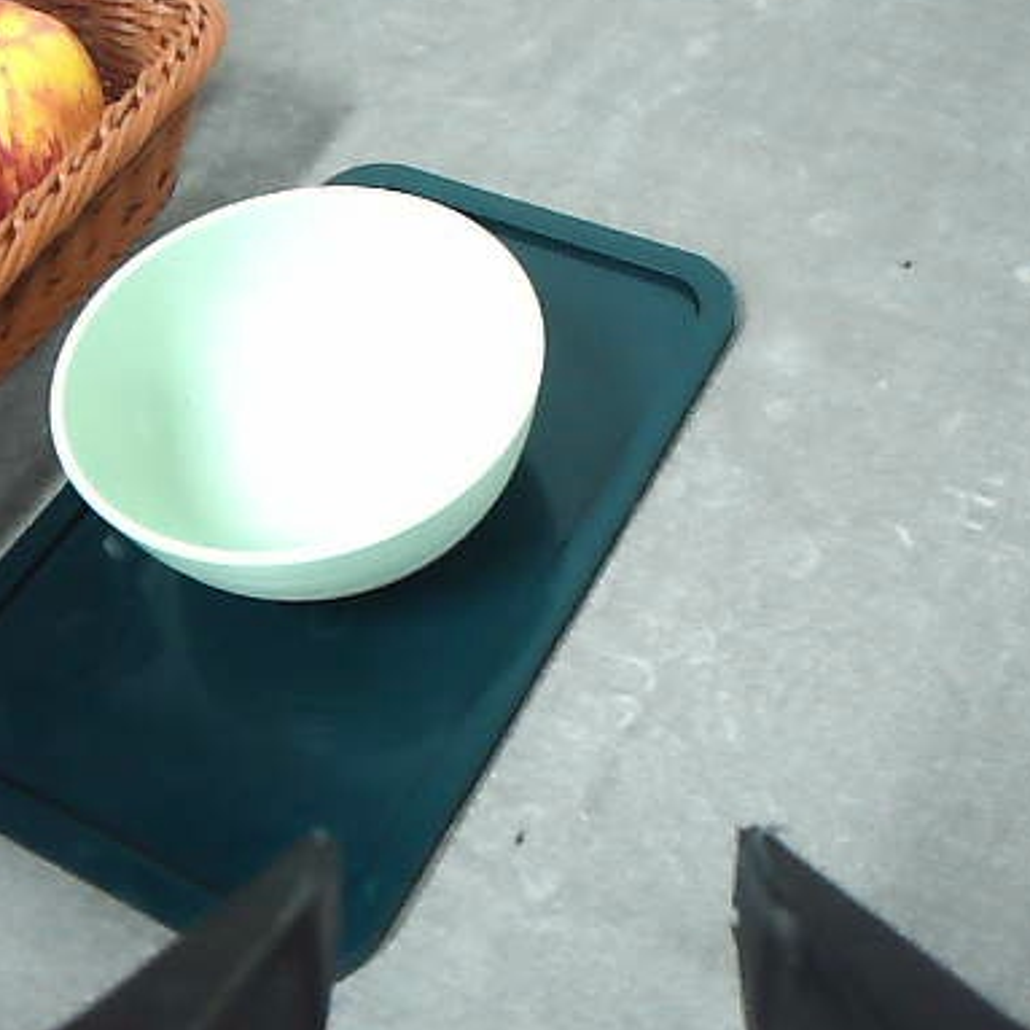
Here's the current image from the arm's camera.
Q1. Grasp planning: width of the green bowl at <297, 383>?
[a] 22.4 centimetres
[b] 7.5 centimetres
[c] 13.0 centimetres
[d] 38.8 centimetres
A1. c

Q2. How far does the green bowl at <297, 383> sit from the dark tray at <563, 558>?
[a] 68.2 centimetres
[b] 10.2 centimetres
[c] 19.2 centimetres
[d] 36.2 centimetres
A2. b

